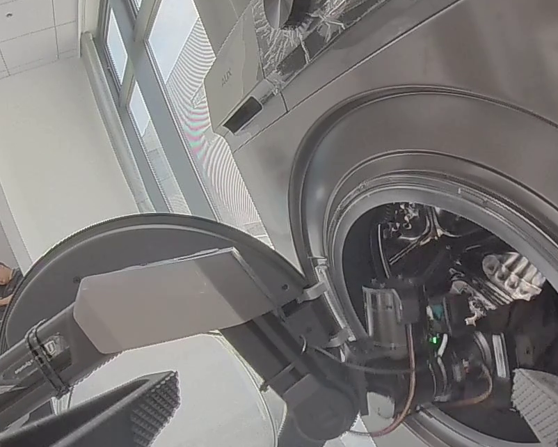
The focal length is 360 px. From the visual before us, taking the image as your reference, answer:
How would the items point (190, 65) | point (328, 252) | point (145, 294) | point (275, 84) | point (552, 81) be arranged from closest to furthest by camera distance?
point (552, 81) < point (145, 294) < point (275, 84) < point (328, 252) < point (190, 65)

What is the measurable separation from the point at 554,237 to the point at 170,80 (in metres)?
2.702

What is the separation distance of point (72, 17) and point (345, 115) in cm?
396.9

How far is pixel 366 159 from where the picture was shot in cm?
29.7

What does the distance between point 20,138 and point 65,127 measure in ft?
1.548

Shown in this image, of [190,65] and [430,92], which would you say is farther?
[190,65]

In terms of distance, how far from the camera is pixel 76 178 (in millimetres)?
3473

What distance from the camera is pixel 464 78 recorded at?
0.175 metres

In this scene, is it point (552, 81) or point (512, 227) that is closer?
point (552, 81)

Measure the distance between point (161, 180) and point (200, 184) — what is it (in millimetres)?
1071

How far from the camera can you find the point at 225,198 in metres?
2.489

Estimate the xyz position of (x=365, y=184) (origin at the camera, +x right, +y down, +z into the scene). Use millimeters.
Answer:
(74, -33, 305)

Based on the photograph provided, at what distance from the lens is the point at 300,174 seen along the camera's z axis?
393mm

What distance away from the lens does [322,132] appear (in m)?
0.323

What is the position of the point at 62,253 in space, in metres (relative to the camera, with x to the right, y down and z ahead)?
(-0.258, 0.038, 0.408)

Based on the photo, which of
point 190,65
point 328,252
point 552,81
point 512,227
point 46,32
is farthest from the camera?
point 46,32

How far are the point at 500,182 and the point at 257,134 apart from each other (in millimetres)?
296

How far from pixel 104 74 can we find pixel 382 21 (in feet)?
13.581

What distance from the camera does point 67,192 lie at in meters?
3.421

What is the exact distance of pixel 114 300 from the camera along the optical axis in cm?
27.5

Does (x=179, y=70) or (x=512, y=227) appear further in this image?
(x=179, y=70)

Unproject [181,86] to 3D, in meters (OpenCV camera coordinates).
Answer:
(-0.685, -0.914, 2.361)

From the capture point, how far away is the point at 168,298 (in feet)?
0.900
